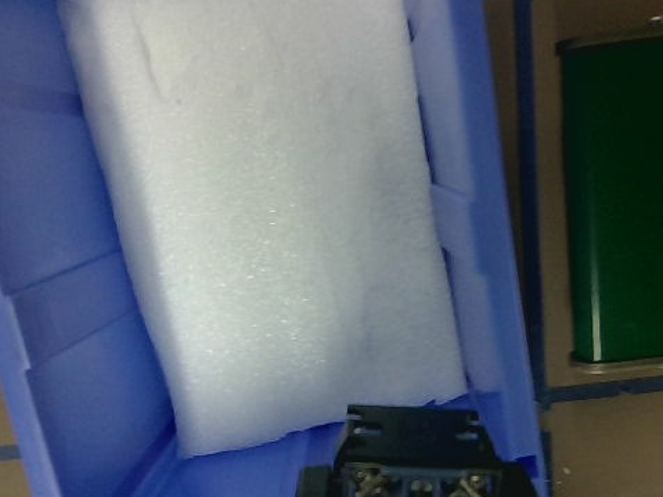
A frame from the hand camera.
Please tell me the depth of the spot at [36, 234] as seen from the camera. In mm, please.
Answer: 281 millimeters.
Please tell me the depth of the spot at [255, 230] as seen from the camera. In mm, please.
Answer: 342 millimeters.
Please tell me the depth of the spot at [343, 60] as seen from the camera. In mm, please.
Answer: 329 millimeters.
Please tell me the depth of the spot at [399, 26] as seen from the camera. In mm, please.
Answer: 326 millimeters.
Please tell me the depth of the spot at [20, 301] as seen from the camera. In mm, please.
Answer: 259 millimeters.
Please tell me the depth of the spot at [613, 157] as seen from the camera. In mm, please.
Answer: 291 millimeters.
depth from camera for the spot at [575, 273]
In mm, please.
Answer: 305 millimeters.
